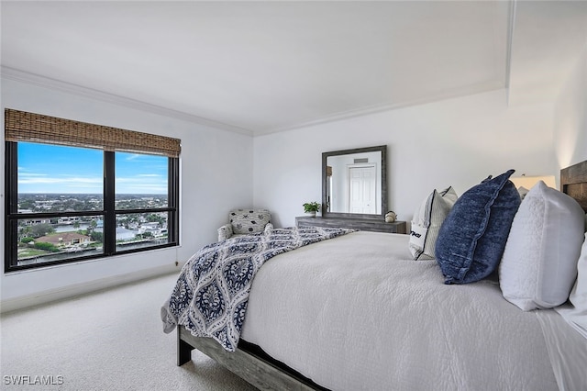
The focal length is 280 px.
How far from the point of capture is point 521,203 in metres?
1.11

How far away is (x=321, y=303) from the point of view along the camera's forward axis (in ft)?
4.15

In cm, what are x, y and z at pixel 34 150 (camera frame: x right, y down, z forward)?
(-291, -50, 313)

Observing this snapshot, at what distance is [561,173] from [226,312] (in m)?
2.74

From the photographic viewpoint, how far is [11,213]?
294cm

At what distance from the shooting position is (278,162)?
5.17m

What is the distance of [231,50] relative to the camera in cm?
242

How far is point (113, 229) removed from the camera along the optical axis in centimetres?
370

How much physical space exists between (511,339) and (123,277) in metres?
4.13

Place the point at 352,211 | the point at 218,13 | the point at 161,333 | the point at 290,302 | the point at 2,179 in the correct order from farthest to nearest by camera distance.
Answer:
the point at 352,211 > the point at 2,179 > the point at 161,333 > the point at 218,13 > the point at 290,302

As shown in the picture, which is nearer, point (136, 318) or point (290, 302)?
point (290, 302)

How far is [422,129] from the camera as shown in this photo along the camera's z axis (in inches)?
145

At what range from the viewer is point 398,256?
1.67m

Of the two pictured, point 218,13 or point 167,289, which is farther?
point 167,289

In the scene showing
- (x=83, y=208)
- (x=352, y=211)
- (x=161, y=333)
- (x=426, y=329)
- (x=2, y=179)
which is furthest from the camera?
(x=352, y=211)

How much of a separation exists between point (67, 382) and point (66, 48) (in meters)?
2.58

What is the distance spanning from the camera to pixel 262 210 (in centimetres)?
514

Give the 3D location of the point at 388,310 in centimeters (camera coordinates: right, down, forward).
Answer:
(37, 45, 109)

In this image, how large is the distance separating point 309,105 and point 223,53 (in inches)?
65.2

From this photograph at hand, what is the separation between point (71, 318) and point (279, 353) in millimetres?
2483

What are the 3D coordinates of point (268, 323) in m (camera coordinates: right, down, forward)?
(-0.13, 0.65, 1.42)

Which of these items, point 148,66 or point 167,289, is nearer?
point 148,66

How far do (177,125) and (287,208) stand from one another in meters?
2.28
